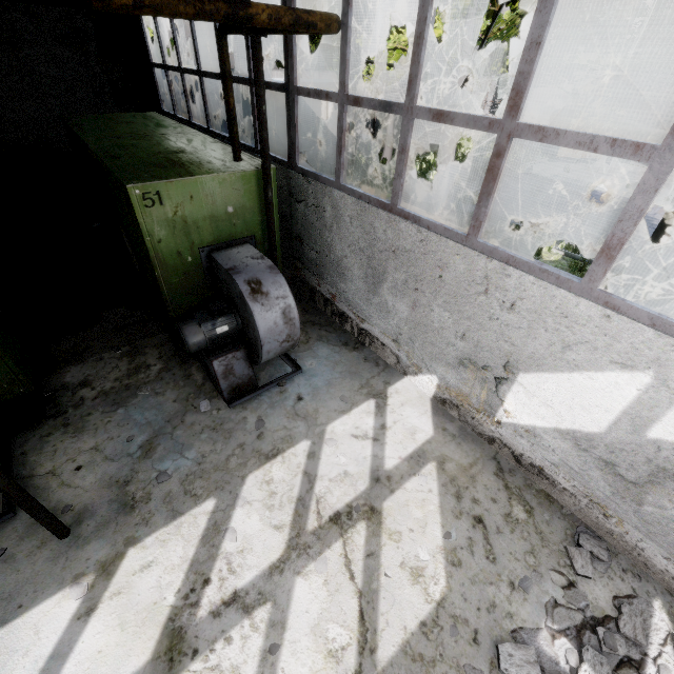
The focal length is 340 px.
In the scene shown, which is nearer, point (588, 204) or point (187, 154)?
point (187, 154)

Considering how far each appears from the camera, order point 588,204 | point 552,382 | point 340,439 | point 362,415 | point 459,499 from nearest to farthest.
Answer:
point 552,382, point 459,499, point 340,439, point 362,415, point 588,204

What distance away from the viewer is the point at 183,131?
22.2 feet

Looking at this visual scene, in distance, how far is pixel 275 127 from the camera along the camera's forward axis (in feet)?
47.9

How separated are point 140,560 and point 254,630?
1448mm

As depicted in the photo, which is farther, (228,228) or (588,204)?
(588,204)

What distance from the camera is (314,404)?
5.39 metres

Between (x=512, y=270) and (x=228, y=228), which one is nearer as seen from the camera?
(x=512, y=270)

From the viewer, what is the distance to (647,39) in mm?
28859

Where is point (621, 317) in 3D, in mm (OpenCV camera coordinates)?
(2614, -179, 3092)

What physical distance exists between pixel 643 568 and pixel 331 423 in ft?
13.1

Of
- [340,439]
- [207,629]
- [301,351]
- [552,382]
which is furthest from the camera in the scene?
[301,351]

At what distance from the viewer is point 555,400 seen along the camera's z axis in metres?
3.90

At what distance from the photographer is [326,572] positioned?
12.0 ft

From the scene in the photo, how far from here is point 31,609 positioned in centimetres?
331

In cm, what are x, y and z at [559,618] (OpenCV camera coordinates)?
(227, 287, 344)

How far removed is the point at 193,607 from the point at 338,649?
1488 mm

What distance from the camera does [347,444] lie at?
4867 millimetres

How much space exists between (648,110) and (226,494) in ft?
184

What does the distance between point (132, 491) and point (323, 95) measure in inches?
241

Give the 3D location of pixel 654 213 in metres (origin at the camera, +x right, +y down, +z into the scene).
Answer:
(13.21, -5.15, 14.02)

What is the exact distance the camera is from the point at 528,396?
164 inches

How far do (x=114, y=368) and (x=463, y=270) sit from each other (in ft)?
19.1
